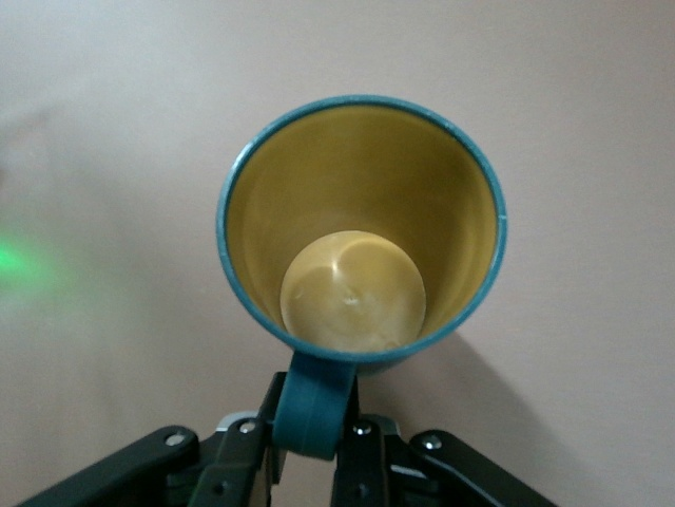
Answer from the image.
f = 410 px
The estimated depth of point (272,153) from the camera is 12.7 cm.
The camera sees the cup at (359,201) at a depth of 16.3 cm.
In this image, the depth of point (146,290) is roughly 30.7 cm.
The distance from the camera to point (644,301) is 19.3 cm.
The range from the camera to point (333,492) is 8.7 cm.
From the camera, point (104,233) is more distant than point (572,169) by 12.0 cm.
